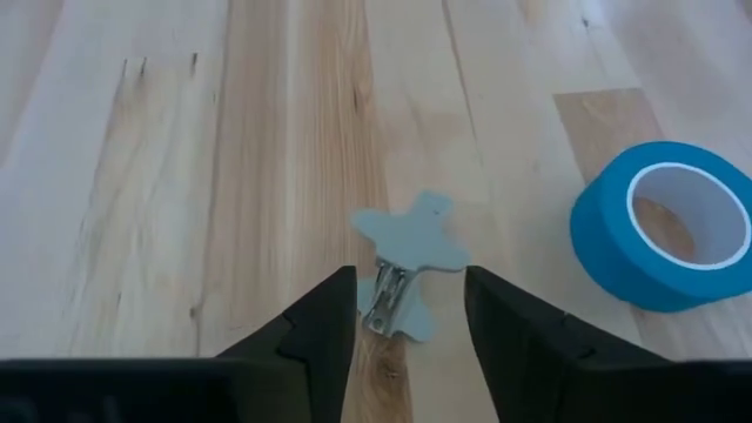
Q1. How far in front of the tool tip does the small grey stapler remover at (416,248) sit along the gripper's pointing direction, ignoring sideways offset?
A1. 1.7 centimeters

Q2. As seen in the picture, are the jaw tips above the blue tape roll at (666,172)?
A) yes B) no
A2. B

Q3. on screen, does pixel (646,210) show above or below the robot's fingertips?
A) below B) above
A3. B

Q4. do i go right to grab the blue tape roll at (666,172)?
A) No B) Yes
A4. B

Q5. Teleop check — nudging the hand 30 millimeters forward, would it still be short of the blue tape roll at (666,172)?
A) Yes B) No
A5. A

